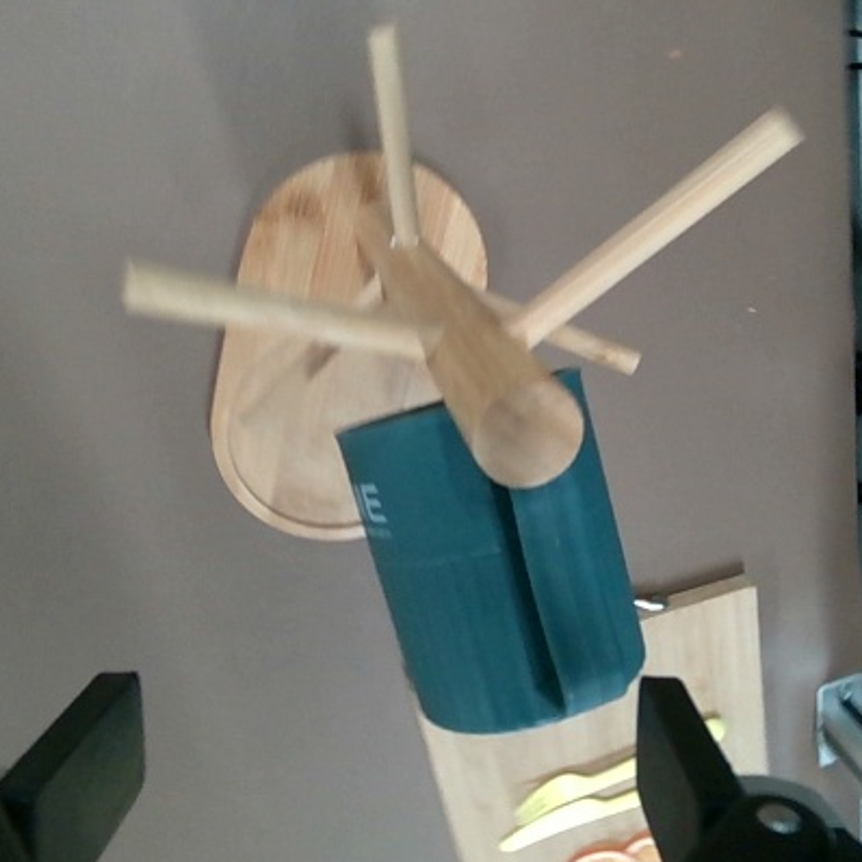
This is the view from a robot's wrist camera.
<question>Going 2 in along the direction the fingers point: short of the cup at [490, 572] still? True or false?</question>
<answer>true</answer>
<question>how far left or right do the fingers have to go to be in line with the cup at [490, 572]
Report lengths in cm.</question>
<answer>right by 2.3 cm</answer>
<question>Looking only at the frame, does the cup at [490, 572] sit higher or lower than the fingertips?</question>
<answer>higher</answer>
